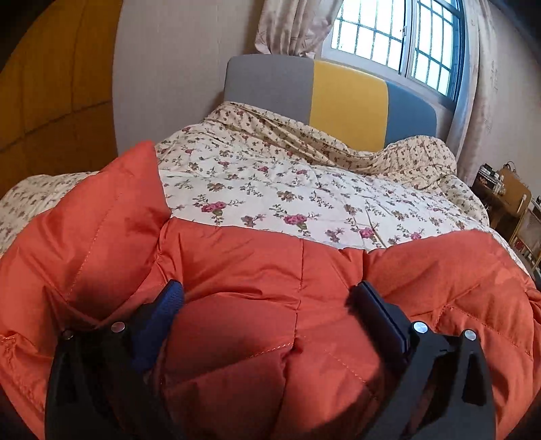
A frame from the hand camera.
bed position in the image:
271,189
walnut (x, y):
not in frame
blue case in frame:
N
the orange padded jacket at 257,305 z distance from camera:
88 mm
